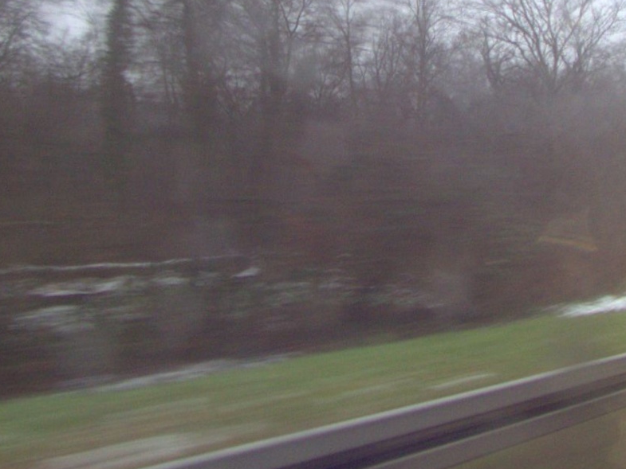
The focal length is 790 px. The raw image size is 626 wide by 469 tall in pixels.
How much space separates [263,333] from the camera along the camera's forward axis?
12.1 meters

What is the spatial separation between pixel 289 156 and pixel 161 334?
23.0 ft

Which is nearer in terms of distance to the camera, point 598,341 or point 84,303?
point 598,341

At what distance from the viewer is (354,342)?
11520 millimetres

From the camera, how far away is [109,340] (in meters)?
10.3

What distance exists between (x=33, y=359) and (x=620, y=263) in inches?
579

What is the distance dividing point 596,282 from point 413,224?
7760 mm

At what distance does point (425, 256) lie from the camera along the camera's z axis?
13.1m

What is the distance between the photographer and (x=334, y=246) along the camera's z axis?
13.9 metres

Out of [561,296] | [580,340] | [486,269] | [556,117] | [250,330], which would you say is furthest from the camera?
[556,117]

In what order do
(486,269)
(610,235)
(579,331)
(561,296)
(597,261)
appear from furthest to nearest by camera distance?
(610,235) > (597,261) > (561,296) > (486,269) > (579,331)

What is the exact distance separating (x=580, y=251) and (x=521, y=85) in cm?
2121

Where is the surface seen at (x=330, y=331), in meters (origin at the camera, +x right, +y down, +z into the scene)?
(0.28, 1.39, 11.80)

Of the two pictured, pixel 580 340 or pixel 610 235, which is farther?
pixel 610 235

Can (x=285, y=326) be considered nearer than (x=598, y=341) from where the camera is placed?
No

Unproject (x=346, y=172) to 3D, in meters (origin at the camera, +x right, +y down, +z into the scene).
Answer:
(0.54, -0.93, 12.36)

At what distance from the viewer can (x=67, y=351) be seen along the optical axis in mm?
9623

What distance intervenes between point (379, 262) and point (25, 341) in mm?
4825

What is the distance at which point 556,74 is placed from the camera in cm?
3879

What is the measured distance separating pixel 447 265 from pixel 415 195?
245 cm

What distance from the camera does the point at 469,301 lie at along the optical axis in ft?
49.1

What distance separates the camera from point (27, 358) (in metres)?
10.3

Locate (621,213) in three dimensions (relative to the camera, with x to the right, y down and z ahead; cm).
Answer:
(896, -57, 2247)
